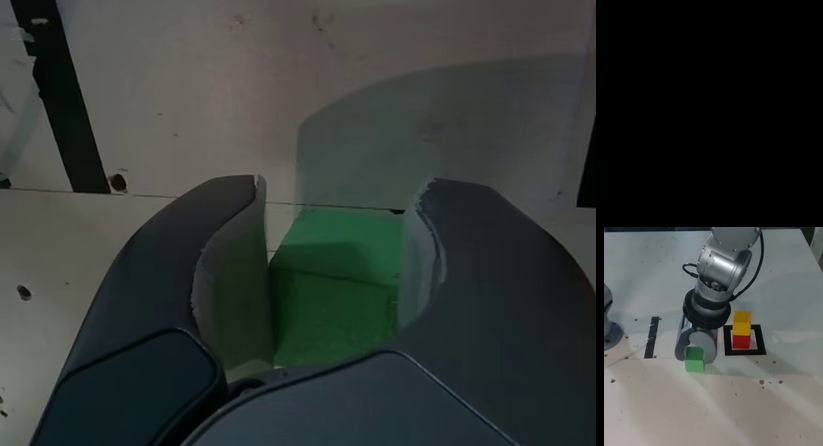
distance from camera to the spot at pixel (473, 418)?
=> About 2.2 inches.
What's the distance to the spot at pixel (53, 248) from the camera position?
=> About 8.6 inches.
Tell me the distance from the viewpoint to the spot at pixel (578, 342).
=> About 2.6 inches.
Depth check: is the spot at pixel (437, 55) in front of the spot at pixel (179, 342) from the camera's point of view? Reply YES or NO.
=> NO.
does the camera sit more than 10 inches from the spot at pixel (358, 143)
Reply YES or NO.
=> NO.
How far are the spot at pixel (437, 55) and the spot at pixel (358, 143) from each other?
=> About 1.4 inches.
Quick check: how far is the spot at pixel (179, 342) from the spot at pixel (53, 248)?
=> About 7.0 inches.
